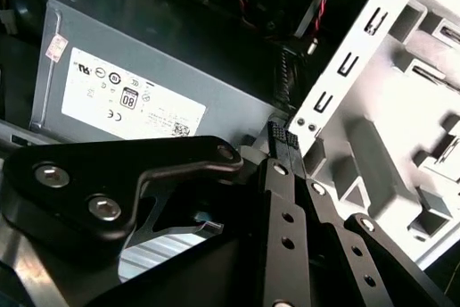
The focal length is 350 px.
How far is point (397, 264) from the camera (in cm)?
10.9
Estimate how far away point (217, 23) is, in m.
0.284
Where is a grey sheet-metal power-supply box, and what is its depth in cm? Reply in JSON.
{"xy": [139, 63], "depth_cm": 19.0}
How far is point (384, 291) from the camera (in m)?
0.087
